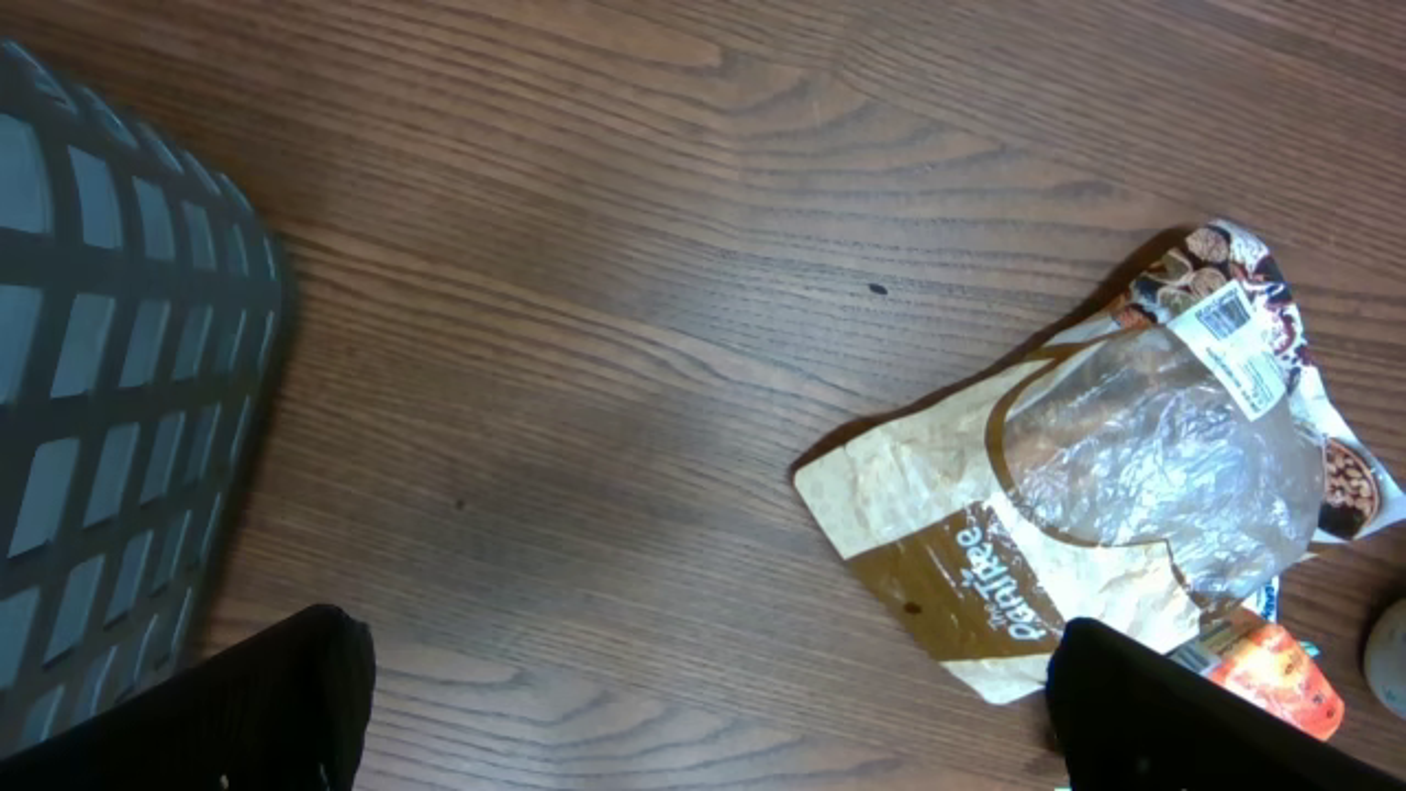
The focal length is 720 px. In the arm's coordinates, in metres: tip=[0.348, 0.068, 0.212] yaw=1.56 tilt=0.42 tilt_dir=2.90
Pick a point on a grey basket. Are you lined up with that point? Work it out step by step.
Grey basket: pixel (143, 275)
Spot straight below the gripper: (653, 448)
Offset right in the picture ≈ -0.134 m
Offset up in the picture ≈ 0.059 m
Picture right, in the arm's axes = (cos(yaw), sin(yaw)) = (cos(1.56), sin(1.56)) = (0.011, 1.000)
Picture up, in the arm's axes = (-sin(yaw), cos(yaw)) = (-1.000, 0.011)
Move = offset right * picture right + offset up * picture up = -0.134 * (0.011, 1.000) + 0.059 * (-1.000, 0.011) = (-0.060, -0.133) m
New position = tip + move = (0.348, 0.068) + (-0.060, -0.133) = (0.288, -0.065) m
Distance to move = sqrt((-0.060)^2 + (-0.133)^2) = 0.146 m
Lined up (within 0.02 m)? 0.146 >= 0.02, so no
